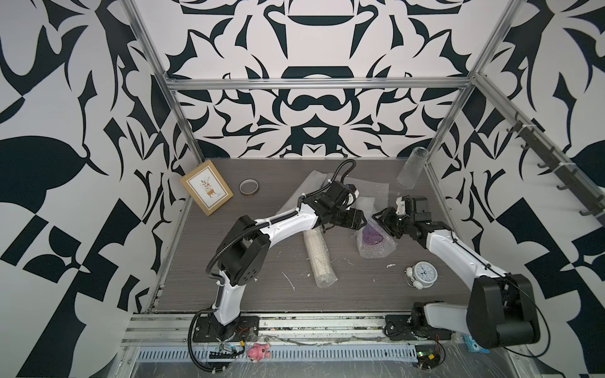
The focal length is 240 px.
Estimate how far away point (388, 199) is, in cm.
105.2
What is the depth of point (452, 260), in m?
0.537
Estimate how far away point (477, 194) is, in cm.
92.0
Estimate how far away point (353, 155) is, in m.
1.262
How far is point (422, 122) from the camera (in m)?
1.107
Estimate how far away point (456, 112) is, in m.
1.027
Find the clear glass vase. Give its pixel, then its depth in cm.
(408, 175), 109.0 cm
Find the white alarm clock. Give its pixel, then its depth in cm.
(423, 274), 82.6 cm
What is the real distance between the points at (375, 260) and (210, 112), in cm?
92.7
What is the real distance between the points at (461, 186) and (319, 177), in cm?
59.6
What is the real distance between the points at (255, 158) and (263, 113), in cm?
27.0
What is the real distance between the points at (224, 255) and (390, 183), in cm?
85.7
